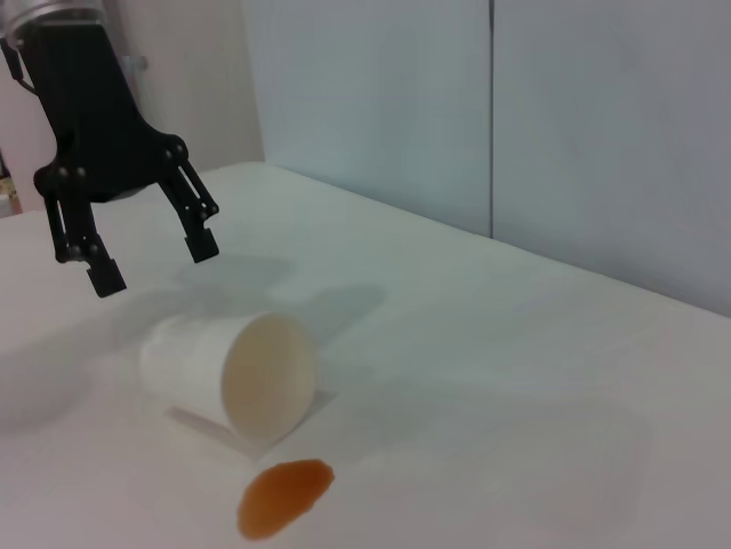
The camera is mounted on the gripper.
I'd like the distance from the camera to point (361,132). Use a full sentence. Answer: The camera sees point (361,132) at a depth of 73 centimeters.
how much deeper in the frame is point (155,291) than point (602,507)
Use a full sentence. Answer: The range offset of point (155,291) beyond point (602,507) is 26 centimeters.
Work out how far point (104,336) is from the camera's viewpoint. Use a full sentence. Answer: Point (104,336) appears at a camera distance of 52 centimeters.
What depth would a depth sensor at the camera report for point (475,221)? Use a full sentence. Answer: Point (475,221) appears at a camera distance of 64 centimeters.
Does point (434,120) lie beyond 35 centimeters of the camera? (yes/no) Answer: yes
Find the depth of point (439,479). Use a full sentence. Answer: The z-distance from the camera to point (439,479) is 35 centimeters.
